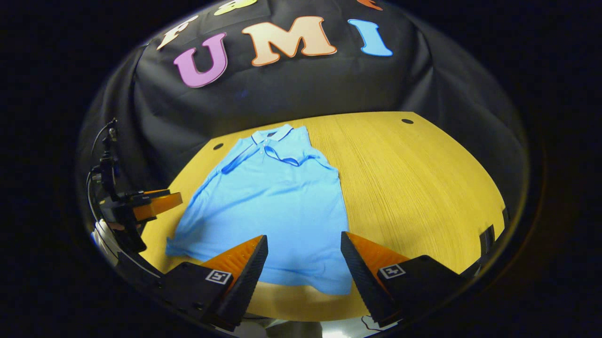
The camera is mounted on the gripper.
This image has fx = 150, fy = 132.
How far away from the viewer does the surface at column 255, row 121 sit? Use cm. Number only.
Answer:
63.6
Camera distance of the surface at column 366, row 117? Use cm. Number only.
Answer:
56.4
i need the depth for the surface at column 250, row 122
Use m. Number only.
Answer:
0.640
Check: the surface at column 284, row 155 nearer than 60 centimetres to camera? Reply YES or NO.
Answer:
YES
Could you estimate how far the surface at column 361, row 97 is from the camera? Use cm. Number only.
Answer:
56.4
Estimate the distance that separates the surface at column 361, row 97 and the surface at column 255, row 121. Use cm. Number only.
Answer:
50.8
